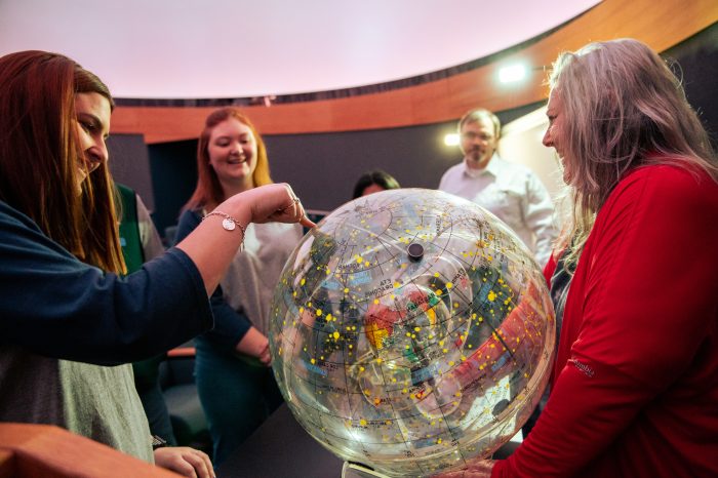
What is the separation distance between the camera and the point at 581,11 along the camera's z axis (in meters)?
2.62

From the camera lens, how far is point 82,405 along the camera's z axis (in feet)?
2.14

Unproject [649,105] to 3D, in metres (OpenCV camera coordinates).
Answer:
(0.55, -0.25, 0.85)

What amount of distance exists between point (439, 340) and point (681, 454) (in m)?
0.48

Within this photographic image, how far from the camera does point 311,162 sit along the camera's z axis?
5.05m

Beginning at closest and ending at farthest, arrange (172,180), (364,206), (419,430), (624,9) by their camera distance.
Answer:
(419,430), (364,206), (624,9), (172,180)

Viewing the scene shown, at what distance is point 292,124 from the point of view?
505cm

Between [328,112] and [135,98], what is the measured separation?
2.11m

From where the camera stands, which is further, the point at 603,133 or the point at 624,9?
the point at 624,9

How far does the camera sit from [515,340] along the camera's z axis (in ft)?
2.17

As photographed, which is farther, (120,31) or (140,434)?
(120,31)

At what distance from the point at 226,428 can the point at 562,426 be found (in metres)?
1.09

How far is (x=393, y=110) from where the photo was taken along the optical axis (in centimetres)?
462

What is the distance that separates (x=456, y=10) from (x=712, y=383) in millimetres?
3951

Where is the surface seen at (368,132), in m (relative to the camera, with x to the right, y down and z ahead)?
(0.10, -1.14, 4.81)

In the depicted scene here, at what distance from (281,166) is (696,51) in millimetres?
4166

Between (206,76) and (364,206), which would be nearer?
(364,206)

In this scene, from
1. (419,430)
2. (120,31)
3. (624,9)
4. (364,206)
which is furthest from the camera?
(120,31)

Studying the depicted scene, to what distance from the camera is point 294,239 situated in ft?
4.99

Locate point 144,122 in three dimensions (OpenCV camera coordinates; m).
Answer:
(-2.38, -1.29, 4.97)

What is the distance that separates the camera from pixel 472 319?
645 millimetres

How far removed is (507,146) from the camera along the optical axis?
3312mm

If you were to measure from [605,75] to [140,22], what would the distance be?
15.4 feet
